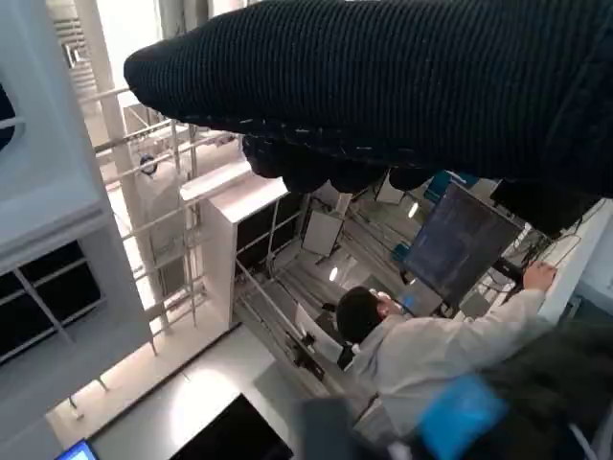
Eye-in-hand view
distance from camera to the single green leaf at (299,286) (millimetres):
Not visible.
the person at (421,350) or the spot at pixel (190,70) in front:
spot at pixel (190,70)
